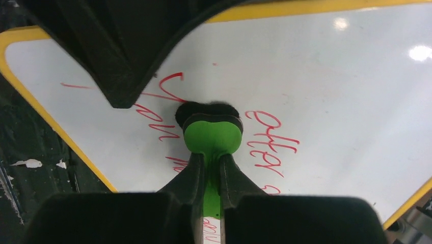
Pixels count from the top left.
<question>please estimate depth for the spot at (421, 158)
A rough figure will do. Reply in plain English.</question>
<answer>The z-distance from the camera to the spot at (421, 158) is 15 centimetres.</answer>
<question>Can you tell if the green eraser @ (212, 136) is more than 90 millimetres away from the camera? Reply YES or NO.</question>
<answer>YES</answer>
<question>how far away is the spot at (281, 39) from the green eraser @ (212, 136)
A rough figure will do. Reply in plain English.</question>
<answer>The 3D distance between the green eraser @ (212, 136) and the spot at (281, 39) comes to 6 centimetres.</answer>
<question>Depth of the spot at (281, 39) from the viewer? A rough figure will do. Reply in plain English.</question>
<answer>Along the camera's viewing axis, the spot at (281, 39) is 10 centimetres out.</answer>
